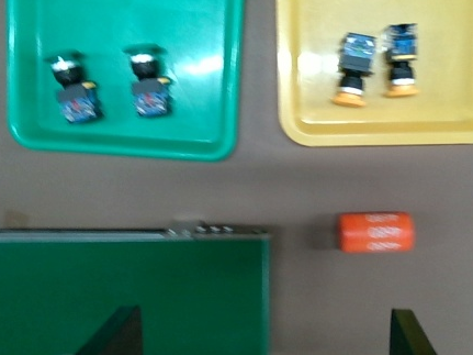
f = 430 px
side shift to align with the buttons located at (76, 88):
Left by 0.23 m
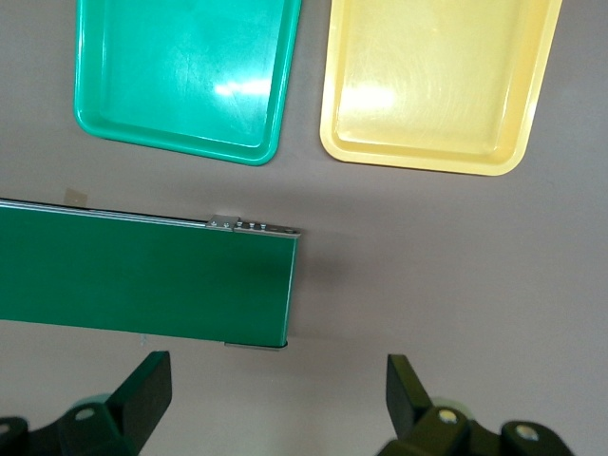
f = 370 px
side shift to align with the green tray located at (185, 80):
Left by 0.14 m
